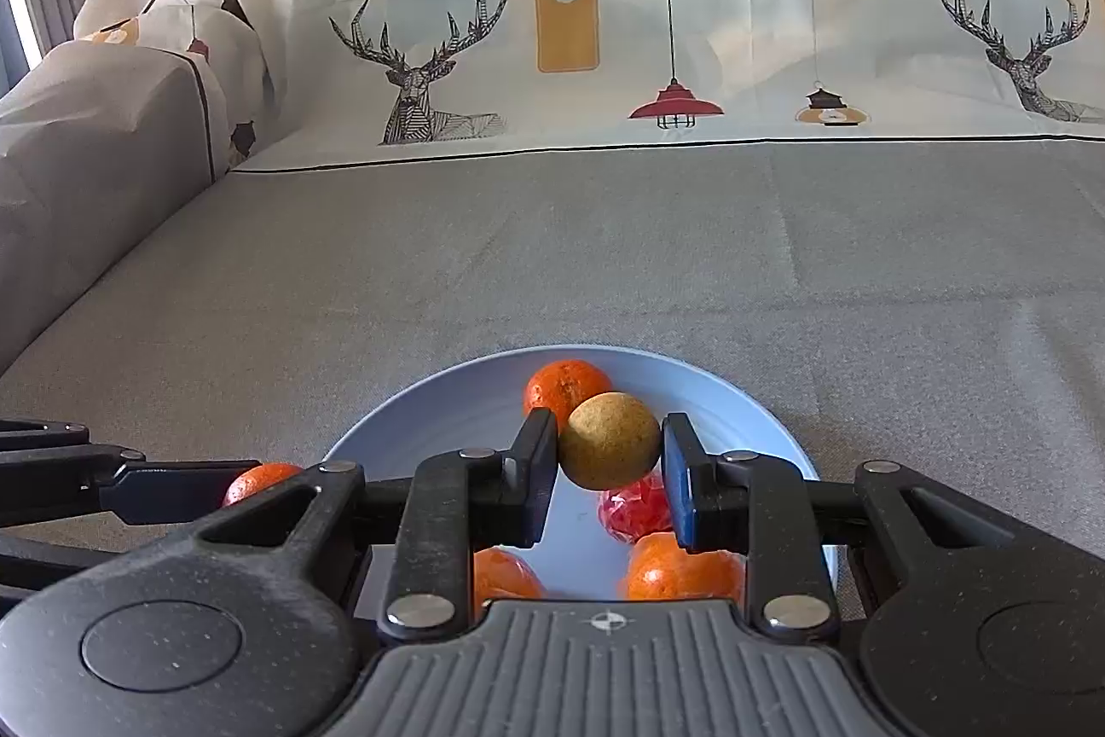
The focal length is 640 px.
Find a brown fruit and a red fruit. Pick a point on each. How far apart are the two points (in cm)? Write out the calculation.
Brown fruit: pixel (609, 441), depth ≈ 13.0 cm
Red fruit: pixel (633, 510), depth ≈ 21.4 cm
Difference in the image plane ≈ 4.9 cm
Depth difference = 21.4 - 13.0 = 8.4 cm
Total distance = √(difference in the image plane² + depth difference²) = √(4.9² + 8.4²) = 9.7 cm
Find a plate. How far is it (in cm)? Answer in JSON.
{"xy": [471, 403], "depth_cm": 27.6}
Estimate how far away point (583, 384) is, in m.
0.26
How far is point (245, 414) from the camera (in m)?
0.30
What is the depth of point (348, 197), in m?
0.49
